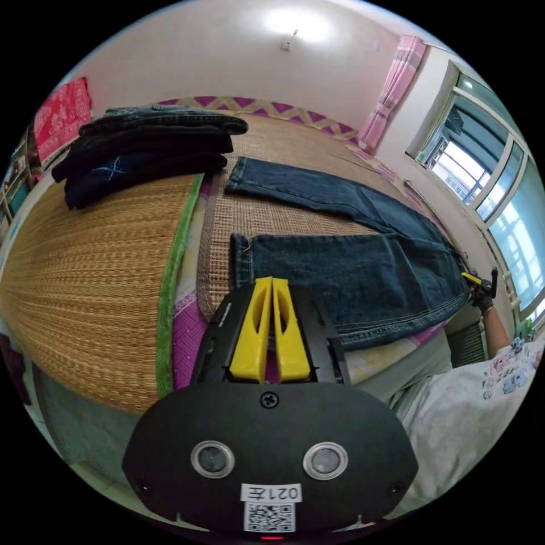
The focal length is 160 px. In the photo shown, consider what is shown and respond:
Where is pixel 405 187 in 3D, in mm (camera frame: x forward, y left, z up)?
(1083, -1243, 863)

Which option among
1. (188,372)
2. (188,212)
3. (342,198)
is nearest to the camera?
(188,372)

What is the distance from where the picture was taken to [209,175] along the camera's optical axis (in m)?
0.326

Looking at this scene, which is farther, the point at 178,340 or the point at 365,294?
the point at 365,294

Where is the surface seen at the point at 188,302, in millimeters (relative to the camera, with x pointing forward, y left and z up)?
(187, 112, -32)

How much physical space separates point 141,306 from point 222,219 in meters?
0.184

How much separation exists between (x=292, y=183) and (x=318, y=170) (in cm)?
21.6

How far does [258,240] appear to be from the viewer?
0.244m

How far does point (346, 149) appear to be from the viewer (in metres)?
1.045

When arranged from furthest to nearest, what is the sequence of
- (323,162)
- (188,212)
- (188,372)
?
(323,162)
(188,212)
(188,372)

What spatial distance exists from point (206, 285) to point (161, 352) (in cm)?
9.7

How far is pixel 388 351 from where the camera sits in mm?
214

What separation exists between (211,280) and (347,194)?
0.461 m

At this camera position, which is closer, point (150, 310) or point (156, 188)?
point (150, 310)

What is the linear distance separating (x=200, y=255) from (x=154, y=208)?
14.7cm

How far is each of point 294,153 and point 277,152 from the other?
0.101m

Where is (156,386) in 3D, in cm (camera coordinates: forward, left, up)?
(11.2, 11.9, -11.0)

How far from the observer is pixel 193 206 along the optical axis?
0.246m

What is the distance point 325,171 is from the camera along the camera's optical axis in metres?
0.508

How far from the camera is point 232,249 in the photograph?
0.228m

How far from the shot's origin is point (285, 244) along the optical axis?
0.253m

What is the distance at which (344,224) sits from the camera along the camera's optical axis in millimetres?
344

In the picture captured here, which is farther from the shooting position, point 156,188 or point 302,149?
point 302,149
